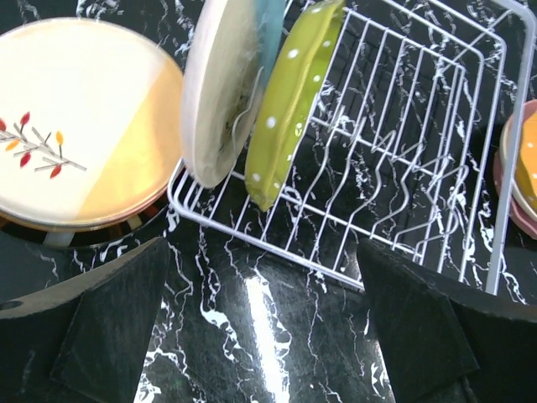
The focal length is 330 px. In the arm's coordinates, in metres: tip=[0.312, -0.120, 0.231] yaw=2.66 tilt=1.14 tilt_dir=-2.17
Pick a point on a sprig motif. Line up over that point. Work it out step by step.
Sprig motif: at (55, 157)
Where the gripper would land: (219, 273)
Offset right in the image: about -0.156 m
Offset up in the image: about 0.094 m
Image right, in the arm's axes = (cos(yaw), sin(yaw)) = (cos(2.66), sin(2.66)) = (-0.886, 0.463)
Image up, in the arm's axes = (-sin(yaw), cos(yaw)) = (-0.463, -0.886)
Move = offset right * image right + offset up * image up = -0.156 * (-0.886, 0.463) + 0.094 * (-0.463, -0.886) = (0.095, -0.156) m
Target = tip + move = (0.312, -0.120) + (0.095, -0.156) = (0.407, -0.276) m
Distance to move = sqrt(0.095^2 + (-0.156)^2) = 0.183 m
Lined up already (within 0.02 m)? 0.183 >= 0.02, so no
